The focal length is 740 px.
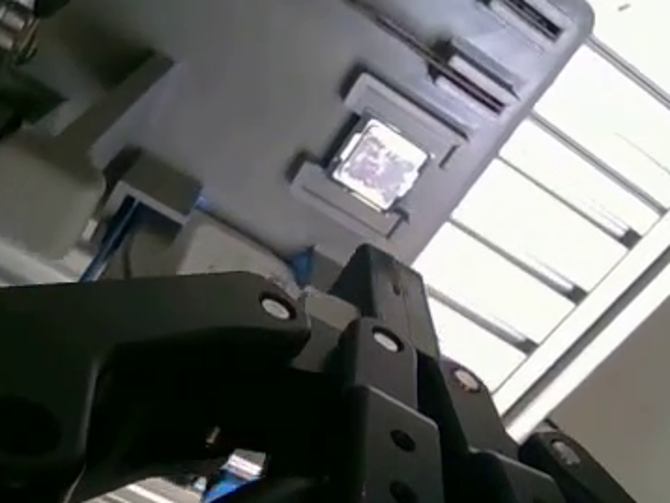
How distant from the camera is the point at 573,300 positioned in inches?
15.24

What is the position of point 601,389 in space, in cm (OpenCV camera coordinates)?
(51.5, 26.7, 139.7)

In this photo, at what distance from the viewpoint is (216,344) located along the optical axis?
9.7cm

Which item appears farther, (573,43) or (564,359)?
(564,359)

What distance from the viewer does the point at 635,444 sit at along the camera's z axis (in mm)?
1458

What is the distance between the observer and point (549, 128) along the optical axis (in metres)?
0.346

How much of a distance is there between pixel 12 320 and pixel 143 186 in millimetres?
248

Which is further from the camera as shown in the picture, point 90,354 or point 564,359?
point 564,359

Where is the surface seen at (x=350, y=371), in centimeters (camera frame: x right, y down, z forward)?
(0.2, 1.7, 10.4)

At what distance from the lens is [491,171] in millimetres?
356

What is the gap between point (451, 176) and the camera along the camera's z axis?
0.347m

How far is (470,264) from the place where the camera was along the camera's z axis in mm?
379

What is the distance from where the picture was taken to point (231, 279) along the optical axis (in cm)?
11.2

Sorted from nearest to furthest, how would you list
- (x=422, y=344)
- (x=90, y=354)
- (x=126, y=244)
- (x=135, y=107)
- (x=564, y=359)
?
(x=90, y=354) < (x=422, y=344) < (x=135, y=107) < (x=126, y=244) < (x=564, y=359)

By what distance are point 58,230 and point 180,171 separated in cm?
13.9

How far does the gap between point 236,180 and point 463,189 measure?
4.20 inches

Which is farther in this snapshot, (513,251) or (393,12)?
(513,251)

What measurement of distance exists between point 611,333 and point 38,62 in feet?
1.016

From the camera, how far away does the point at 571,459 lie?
11.0cm

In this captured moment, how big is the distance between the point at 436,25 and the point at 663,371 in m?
1.244

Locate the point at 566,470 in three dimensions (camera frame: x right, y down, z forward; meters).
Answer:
(0.034, 0.032, 0.105)

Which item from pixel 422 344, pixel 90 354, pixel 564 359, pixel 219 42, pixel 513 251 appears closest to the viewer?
pixel 90 354

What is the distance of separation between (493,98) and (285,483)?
0.883 feet
